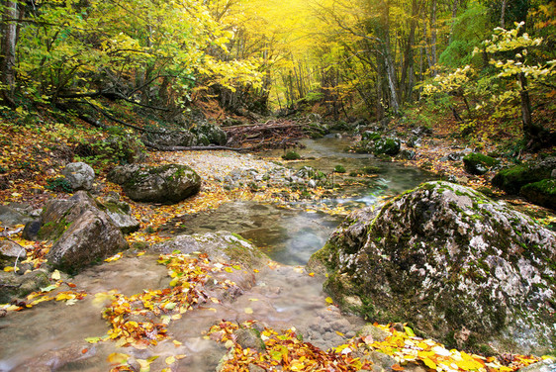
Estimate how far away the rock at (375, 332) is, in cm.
256.8
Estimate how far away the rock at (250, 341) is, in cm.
230.7
